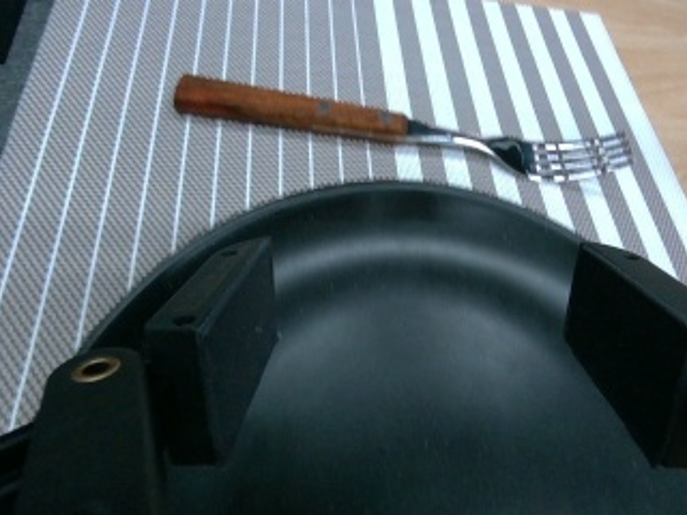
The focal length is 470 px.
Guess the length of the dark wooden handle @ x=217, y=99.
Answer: 9.6 centimeters.
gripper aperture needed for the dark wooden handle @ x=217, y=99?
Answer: Close to 1.5 centimeters.
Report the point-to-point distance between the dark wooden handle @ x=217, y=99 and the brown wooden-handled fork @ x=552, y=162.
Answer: 15.5 centimeters or so.
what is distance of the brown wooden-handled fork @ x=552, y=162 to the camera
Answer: Roughly 22.4 centimeters from the viewpoint.
